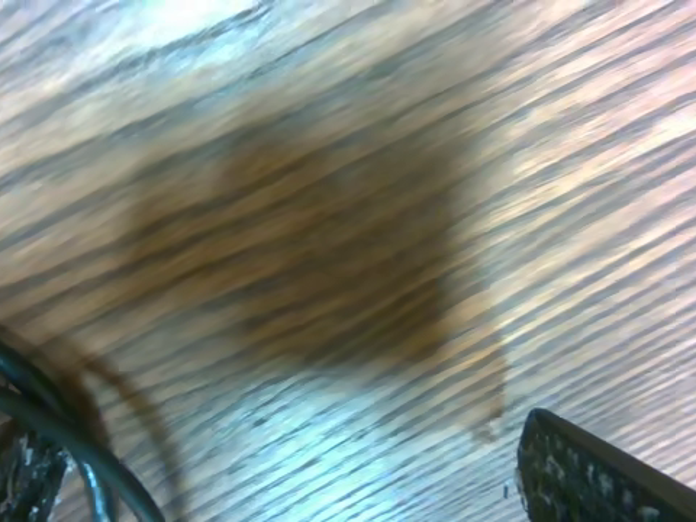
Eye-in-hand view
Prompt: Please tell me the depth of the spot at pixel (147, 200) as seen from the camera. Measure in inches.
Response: 3.4 inches or so.

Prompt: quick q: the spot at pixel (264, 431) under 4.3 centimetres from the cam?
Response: no

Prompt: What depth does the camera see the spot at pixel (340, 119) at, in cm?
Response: The depth is 8.8 centimetres.

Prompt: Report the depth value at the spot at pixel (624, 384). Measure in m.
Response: Looks like 0.113 metres.

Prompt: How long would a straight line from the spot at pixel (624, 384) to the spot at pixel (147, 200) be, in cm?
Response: Around 11.2 centimetres.

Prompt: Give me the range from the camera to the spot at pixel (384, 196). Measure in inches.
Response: Roughly 3.7 inches from the viewpoint.

